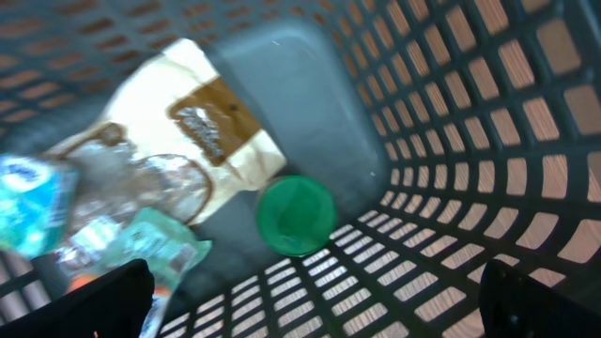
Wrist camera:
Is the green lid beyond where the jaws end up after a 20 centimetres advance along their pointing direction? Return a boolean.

False

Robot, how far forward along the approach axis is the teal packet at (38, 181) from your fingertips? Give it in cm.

Approx. 14.2 centimetres

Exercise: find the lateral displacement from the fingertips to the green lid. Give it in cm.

Left: 0.3 centimetres

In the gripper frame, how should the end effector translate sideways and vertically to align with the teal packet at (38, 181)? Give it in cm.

Left: 21.0 centimetres, down: 4.3 centimetres

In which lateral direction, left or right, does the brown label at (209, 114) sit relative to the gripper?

Left

